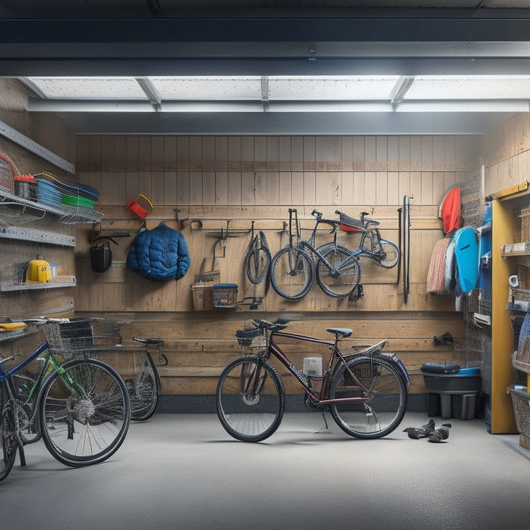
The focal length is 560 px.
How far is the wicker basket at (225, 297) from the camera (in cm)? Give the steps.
Edge pixels: (212, 296), (237, 296)
True size: about 25.9 cm
Size in the image = 237 - 212 = 25 px
Distance from the camera = focal length * true size / size in the image = 560 * 25.9 / 25 = 580.2 cm
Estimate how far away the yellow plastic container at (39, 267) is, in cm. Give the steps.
Edge pixels: (39, 255), (39, 283)
True size: about 22.7 cm
Size in the image = 283 - 255 = 28 px
Distance from the camera = focal length * true size / size in the image = 560 * 22.7 / 28 = 454.0 cm
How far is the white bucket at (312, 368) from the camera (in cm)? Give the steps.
Edge pixels: (312, 356), (312, 377)
True size: about 21.6 cm
Size in the image = 377 - 356 = 21 px
Distance from the camera = focal length * true size / size in the image = 560 * 21.6 / 21 = 576.0 cm
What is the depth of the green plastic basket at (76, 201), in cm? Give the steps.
Edge pixels: (62, 198), (94, 203)
True size: about 29.1 cm
Size in the image = sqrt((94 - 62)^2 + (203 - 198)^2) = 32 px
Distance from the camera = focal length * true size / size in the image = 560 * 29.1 / 32 = 509.2 cm
